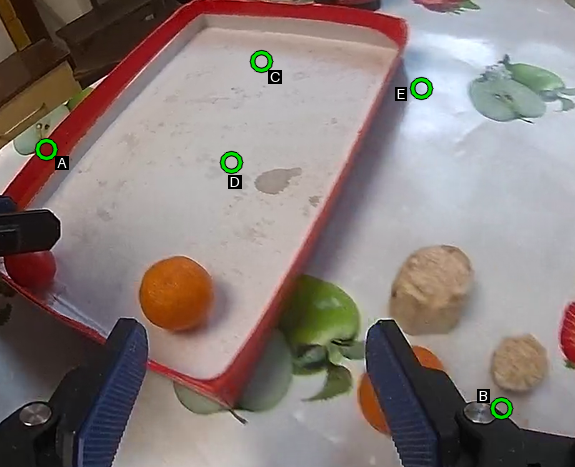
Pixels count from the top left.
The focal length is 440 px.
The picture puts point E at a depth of 30.0 cm.
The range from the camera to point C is 33.5 cm.
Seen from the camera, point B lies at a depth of 16.1 cm.
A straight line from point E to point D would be 15.0 cm long.
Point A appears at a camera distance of 27.3 cm.
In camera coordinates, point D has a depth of 27.2 cm.
